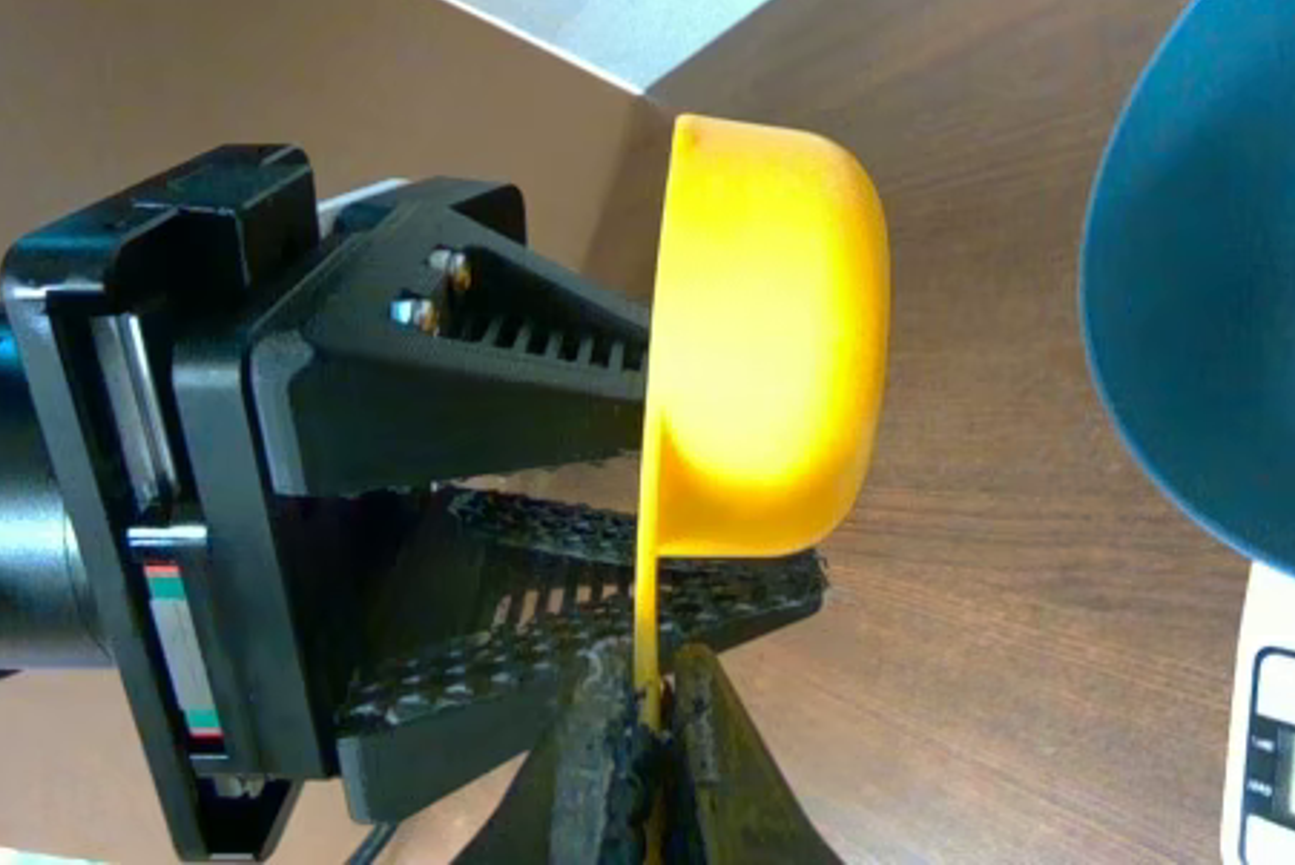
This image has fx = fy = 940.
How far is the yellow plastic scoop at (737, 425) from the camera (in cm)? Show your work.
Real size: about 2.4 cm
Endpoints: (647, 418), (870, 436)
Apparent size = sqrt((870 - 647)^2 + (436 - 418)^2) = 224 px
Distance = focal length * real size / apparent size = 940 * 2.4 / 224 = 10.1 cm
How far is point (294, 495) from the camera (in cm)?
12.3
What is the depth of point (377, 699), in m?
0.14
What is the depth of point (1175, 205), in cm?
23.3
